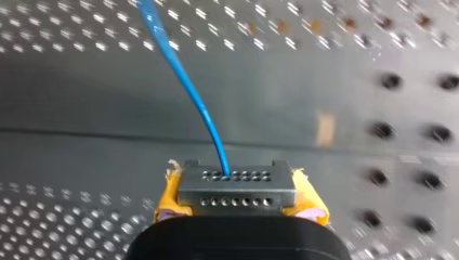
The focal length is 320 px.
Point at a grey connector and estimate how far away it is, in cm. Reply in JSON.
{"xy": [233, 183], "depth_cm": 11.8}
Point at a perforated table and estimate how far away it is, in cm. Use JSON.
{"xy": [81, 228], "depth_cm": 28.9}
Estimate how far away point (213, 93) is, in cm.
22.5
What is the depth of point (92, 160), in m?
0.27
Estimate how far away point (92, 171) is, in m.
0.27
